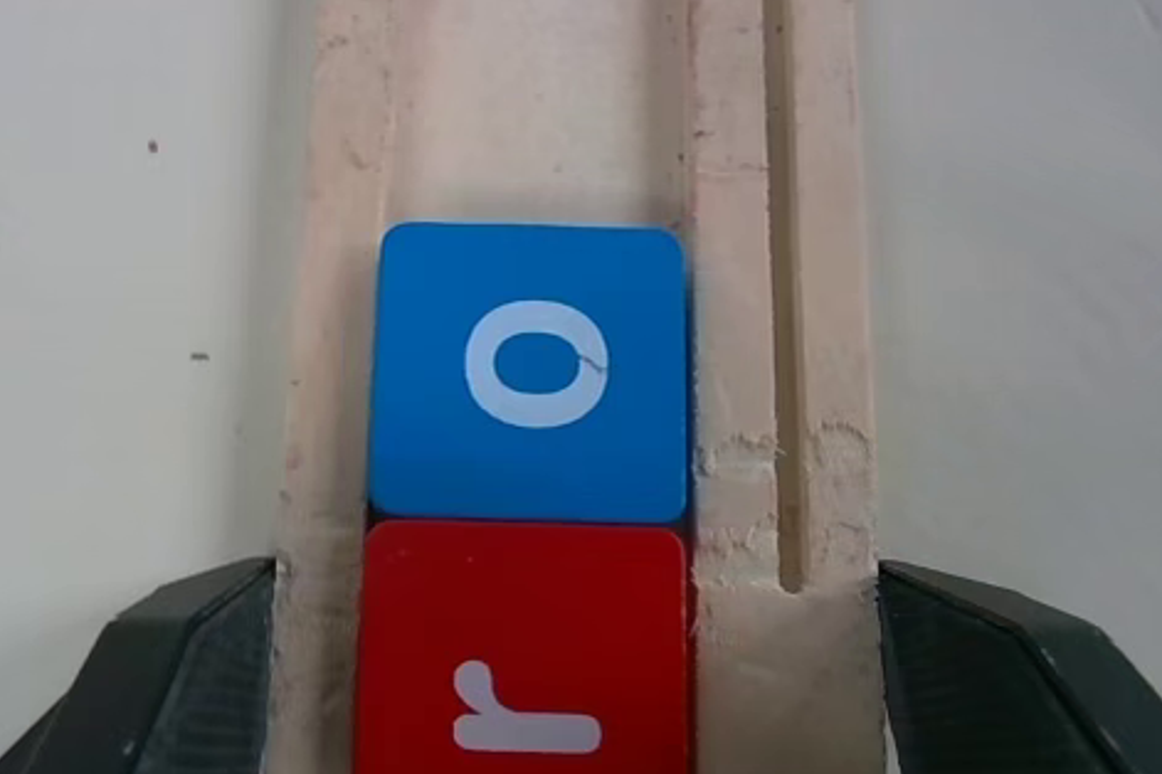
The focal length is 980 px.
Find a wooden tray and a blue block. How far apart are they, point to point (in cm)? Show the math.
Wooden tray: at (511, 77), depth ≈ 11.6 cm
Blue block: at (534, 343), depth ≈ 9.9 cm
Offset across the image ≈ 3.5 cm
Depth offset = 11.6 − 9.9 = 1.7 cm
Total distance = √(offset across the image² + depth offset²) = √(3.5² + 1.7²) = 3.9 cm
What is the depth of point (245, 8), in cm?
12.7
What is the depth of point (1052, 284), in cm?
12.2
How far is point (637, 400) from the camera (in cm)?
9.8
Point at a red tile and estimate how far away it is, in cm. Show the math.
Pixel: (521, 681)
Opposite edges: (358, 684), (686, 693)
Span in pixels = √((686 − 358)² + (693 − 684)²) = 328 px
Real span ≈ 3.2 cm
Depth = focal length × real span ÷ span in pixels = 980 × 3.2 ÷ 328 = 9.6 cm
